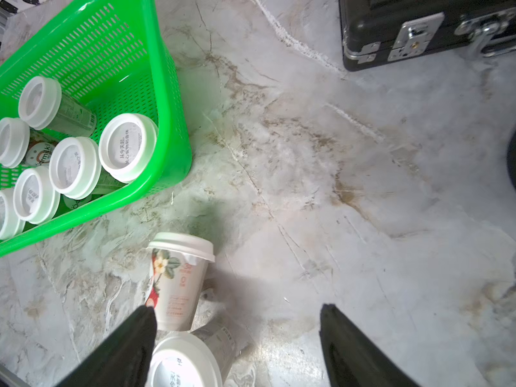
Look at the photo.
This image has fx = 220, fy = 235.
**Question:** Are the parallel jaws to the left of the bright green basket at pixel (99, 47)?
A. No B. Yes
**Answer:** A.

**Question:** Which is it in the photo: is the far-corner cup at pixel (183, 253) up or down from the black case at pixel (374, 20)?
A. down B. up
**Answer:** A.

**Question:** Going by the photo, to move the bright green basket at pixel (99, 47) to where the black case at pixel (374, 20) is, would you go right or left?
A. left B. right
**Answer:** B.

**Question:** Seen from the camera, does the far-corner cup at pixel (183, 253) have to move closer or farther to get over to the bright green basket at pixel (99, 47)?
A. closer B. farther
**Answer:** B.

**Question:** Based on the image, should the gripper go right or left to steer clear of the far-corner cup at pixel (183, 253)?
A. right B. left
**Answer:** A.

